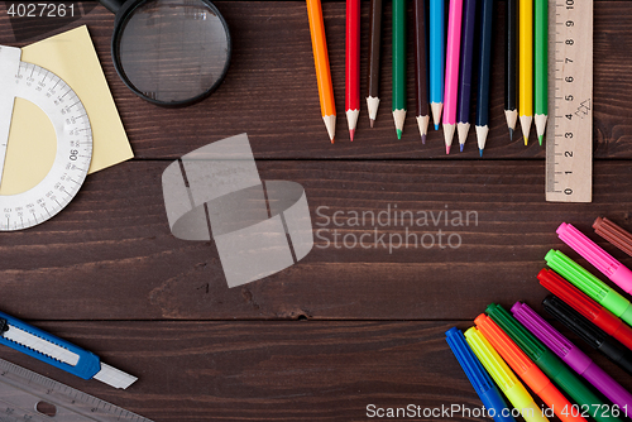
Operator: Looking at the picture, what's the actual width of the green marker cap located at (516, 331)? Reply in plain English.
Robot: Around 0.9 cm across.
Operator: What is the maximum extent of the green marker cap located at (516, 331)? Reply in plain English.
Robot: Roughly 3.9 cm.
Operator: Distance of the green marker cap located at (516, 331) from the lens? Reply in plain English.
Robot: 31.1 cm, roughly.
